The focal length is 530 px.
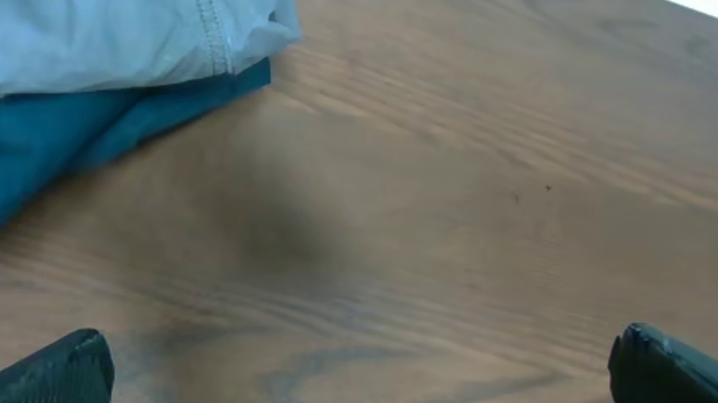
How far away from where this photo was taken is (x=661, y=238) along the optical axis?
49.4 cm

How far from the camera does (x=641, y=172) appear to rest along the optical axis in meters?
0.53

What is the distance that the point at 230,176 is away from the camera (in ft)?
1.28

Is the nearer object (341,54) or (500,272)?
(500,272)

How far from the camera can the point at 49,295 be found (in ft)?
1.05

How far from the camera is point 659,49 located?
64.2 cm

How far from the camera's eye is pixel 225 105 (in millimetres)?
417

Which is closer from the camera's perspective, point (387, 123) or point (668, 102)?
point (387, 123)

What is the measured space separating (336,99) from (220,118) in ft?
0.33

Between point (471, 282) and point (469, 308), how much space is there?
21 millimetres

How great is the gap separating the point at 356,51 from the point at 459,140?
126mm

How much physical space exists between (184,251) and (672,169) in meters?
0.48

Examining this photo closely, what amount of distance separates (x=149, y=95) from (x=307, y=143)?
135mm

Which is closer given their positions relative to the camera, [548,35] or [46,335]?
[46,335]

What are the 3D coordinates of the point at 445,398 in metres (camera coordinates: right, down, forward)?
(0.058, 0.131, 0.364)

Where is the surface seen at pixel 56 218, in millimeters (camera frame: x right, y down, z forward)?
(-193, 11, 341)

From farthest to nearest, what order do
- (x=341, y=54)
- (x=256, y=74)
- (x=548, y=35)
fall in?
(x=548, y=35) > (x=341, y=54) > (x=256, y=74)

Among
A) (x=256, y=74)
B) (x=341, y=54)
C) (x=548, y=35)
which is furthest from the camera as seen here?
(x=548, y=35)

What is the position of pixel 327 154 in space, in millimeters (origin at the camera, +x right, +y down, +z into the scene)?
(-25, -38, 425)

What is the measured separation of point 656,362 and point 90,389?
9.2cm

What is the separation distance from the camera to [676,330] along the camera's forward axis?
450 millimetres

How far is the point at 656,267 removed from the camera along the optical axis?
47.5cm

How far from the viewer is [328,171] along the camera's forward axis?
41.9 centimetres
